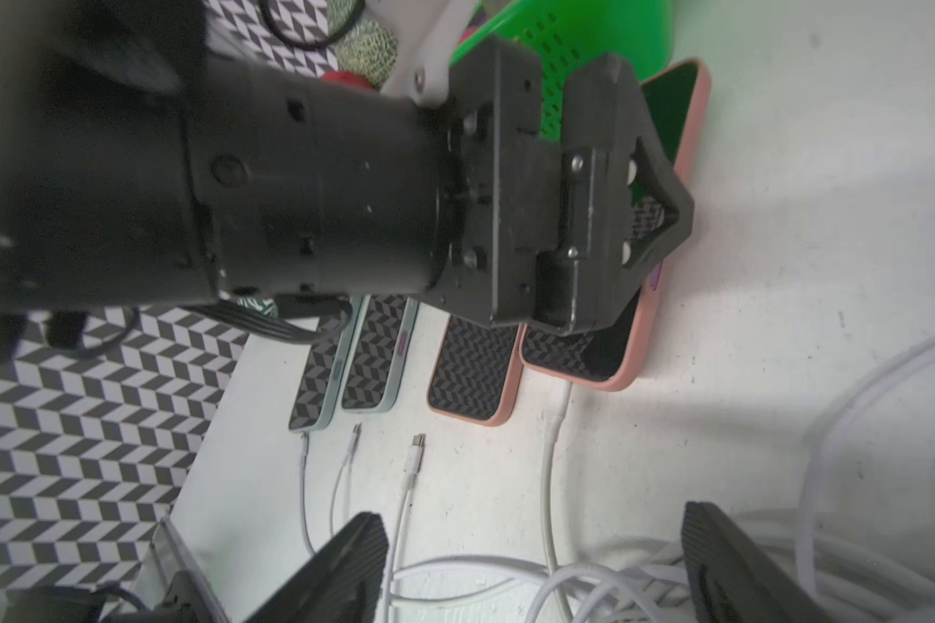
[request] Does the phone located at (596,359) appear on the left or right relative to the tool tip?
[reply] For the phone located at (596,359), it's right.
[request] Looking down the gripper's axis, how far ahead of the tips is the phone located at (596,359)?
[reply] Close to 72 mm.
